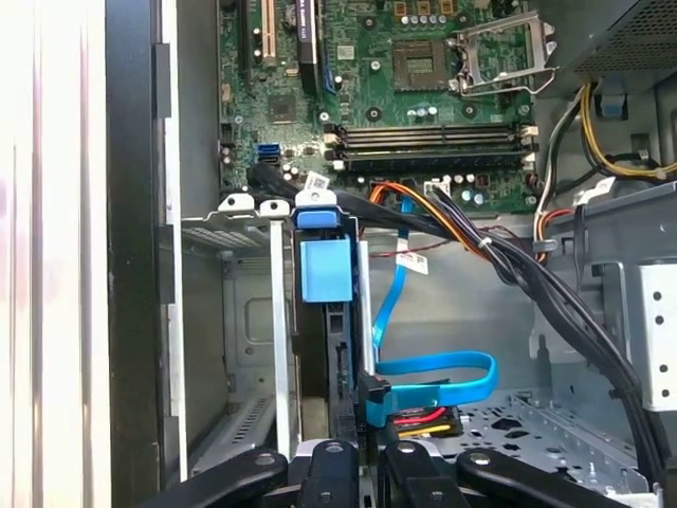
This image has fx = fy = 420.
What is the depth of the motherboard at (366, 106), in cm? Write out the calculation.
True size ≈ 24.4 cm
Edges: (221, 106), (531, 106)
Size in the image = 531 - 221 = 310 px
Distance from the camera = focal length * true size / size in the image = 420 * 24.4 / 310 = 33.1 cm
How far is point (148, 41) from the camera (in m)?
0.168
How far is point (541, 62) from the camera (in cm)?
30.5
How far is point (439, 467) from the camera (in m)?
0.106
